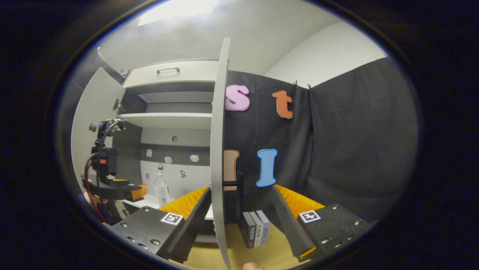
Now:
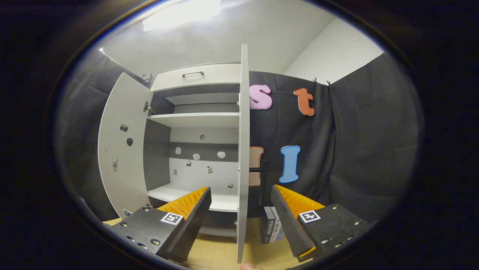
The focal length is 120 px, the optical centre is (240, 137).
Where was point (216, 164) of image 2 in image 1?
[189, 168]
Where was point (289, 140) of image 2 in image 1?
[266, 143]
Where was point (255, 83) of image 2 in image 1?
[234, 83]
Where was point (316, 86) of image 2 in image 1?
[296, 89]
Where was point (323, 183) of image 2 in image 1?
[302, 187]
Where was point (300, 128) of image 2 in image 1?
[277, 131]
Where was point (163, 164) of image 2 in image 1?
[134, 168]
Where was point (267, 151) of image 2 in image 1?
[243, 154]
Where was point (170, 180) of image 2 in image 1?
[142, 184]
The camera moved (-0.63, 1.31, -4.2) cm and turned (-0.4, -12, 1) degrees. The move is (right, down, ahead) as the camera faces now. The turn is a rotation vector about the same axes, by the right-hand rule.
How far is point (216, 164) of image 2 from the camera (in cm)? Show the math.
Same point in image 1: (189, 168)
Lens distortion: too large to triangulate
Depth by eye ≈ 73.3 cm
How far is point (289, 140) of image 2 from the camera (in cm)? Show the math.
Same point in image 1: (266, 143)
Lens distortion: small
Without the rotation = (266, 143) rotated by (0.4, 12, -1) degrees = (294, 142)
Shift in x = 294 − 289 = 5 px, too small to triangulate
Depth by eye ≈ 76.7 cm
